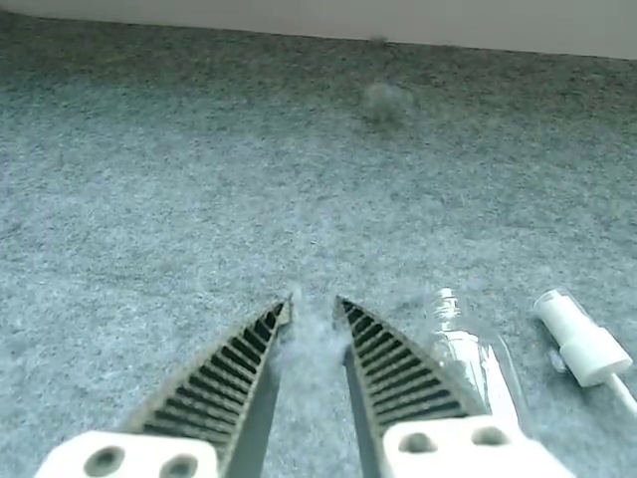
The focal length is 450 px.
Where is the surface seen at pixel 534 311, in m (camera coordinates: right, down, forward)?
(0.106, 0.036, 0.220)

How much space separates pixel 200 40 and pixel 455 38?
0.233 metres

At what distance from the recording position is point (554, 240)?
253 mm

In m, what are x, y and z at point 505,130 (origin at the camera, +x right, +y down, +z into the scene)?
(0.133, -0.076, 0.322)

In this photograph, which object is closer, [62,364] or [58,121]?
[62,364]

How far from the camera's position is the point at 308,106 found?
0.347m

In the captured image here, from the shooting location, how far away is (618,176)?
288mm

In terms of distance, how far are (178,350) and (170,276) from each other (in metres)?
0.045

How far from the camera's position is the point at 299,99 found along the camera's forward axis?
354 millimetres

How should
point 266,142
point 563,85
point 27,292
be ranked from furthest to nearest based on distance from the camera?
point 563,85, point 266,142, point 27,292

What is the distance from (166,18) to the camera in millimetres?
439

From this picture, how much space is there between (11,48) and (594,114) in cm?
50.7

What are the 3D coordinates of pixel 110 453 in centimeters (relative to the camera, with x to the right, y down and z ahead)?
(-3.3, 3.5, 7.3)

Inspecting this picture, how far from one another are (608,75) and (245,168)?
1.012 feet

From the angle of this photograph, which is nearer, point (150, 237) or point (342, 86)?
point (150, 237)

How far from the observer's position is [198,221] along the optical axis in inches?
10.50

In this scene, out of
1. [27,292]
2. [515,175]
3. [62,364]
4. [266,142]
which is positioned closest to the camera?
[62,364]

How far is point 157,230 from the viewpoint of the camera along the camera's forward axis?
0.861 ft

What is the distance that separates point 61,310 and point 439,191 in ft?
0.730

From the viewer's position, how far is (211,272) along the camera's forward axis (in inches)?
9.53

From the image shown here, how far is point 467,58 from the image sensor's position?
15.47 inches

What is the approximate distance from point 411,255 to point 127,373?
15.3 centimetres

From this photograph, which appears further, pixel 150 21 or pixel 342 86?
pixel 150 21
